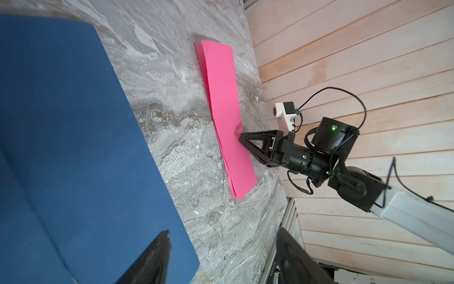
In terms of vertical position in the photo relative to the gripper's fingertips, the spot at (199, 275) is further down.
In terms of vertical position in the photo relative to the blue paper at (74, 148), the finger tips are further down.
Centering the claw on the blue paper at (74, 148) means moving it 5.4in to the left and 0.7in up.
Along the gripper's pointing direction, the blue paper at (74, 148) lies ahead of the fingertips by 2.6in.
